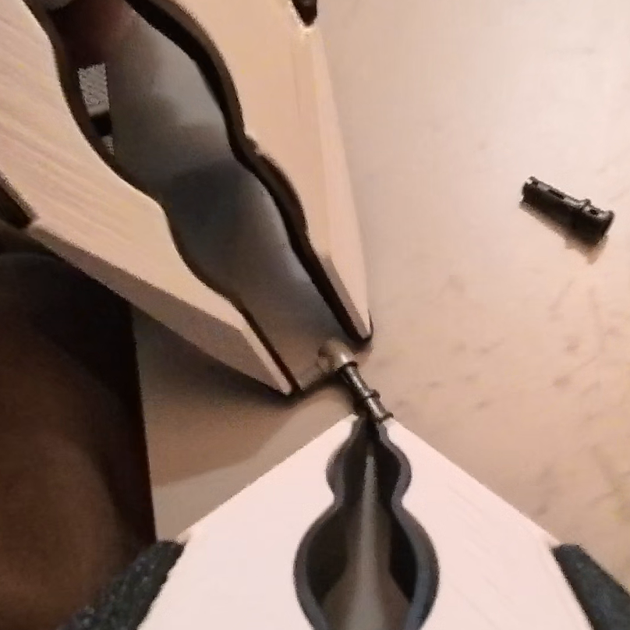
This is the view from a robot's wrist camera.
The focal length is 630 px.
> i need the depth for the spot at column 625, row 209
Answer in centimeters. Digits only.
16.4
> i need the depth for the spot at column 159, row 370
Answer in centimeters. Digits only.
17.8
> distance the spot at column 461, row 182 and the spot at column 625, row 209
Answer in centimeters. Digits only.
4.3
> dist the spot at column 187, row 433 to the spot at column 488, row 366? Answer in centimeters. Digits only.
8.0
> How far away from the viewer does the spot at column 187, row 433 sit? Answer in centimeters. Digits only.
16.7
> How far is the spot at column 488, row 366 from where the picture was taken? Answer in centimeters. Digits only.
15.4
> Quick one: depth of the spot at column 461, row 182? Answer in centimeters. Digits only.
18.0
